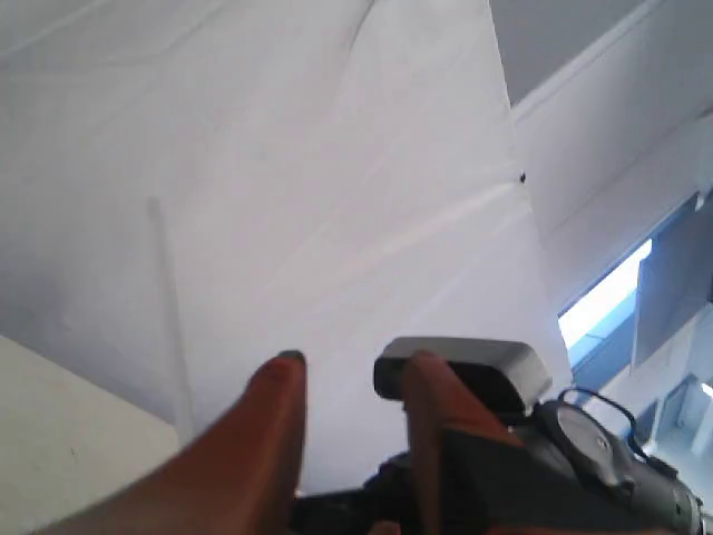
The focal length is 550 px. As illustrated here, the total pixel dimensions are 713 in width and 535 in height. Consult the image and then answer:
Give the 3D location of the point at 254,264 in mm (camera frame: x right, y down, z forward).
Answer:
(-150, 33, 821)

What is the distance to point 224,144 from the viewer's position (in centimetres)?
70.0

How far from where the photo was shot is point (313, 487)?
1.18m

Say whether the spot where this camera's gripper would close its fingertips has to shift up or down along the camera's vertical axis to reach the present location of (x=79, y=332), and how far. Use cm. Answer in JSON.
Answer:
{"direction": "down", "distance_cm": 8.8}

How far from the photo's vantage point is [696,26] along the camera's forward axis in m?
1.73

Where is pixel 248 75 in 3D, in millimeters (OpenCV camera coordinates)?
(-129, -204, 669)

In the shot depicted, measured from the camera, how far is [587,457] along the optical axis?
10.31 inches

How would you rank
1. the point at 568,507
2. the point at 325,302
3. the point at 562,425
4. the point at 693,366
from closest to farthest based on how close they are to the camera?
the point at 568,507 → the point at 562,425 → the point at 325,302 → the point at 693,366

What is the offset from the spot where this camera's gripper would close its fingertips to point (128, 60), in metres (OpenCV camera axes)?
(-0.244, -0.227, 0.474)

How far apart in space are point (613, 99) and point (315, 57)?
3.953ft

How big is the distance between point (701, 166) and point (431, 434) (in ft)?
9.64

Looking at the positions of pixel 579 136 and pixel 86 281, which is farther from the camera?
pixel 579 136

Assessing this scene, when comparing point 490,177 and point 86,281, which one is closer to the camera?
point 86,281

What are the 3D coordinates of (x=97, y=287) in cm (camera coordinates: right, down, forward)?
(-33.4, 5.7, 71.7)

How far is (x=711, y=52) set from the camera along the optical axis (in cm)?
195.2

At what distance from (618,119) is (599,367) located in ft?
8.34

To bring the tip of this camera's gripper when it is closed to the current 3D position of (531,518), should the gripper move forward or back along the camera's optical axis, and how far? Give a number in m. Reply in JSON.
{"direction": "back", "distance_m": 0.057}

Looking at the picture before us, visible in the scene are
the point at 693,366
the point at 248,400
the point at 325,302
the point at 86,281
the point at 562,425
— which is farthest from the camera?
the point at 693,366

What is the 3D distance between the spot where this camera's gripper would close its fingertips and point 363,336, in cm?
92.5

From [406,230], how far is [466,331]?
36.7 centimetres

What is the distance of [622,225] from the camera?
2271mm

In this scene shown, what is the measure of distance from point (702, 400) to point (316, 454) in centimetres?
569.9

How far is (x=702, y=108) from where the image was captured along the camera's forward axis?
7.341ft

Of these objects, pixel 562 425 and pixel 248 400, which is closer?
pixel 248 400

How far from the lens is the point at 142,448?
0.73 metres

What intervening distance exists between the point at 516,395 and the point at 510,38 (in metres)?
1.08

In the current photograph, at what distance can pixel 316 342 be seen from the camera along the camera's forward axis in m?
0.98
